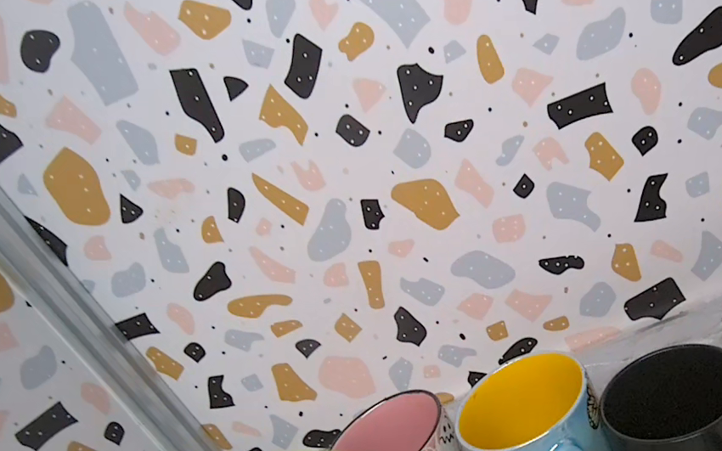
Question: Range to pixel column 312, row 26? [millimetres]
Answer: 531 mm

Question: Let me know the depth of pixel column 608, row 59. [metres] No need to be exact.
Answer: 0.47 m

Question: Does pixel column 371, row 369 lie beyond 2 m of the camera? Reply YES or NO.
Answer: NO

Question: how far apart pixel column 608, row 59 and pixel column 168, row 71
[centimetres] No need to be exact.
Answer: 37 cm

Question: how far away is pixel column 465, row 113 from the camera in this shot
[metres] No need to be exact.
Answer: 0.52 m

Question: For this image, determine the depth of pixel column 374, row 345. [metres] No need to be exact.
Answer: 0.62 m

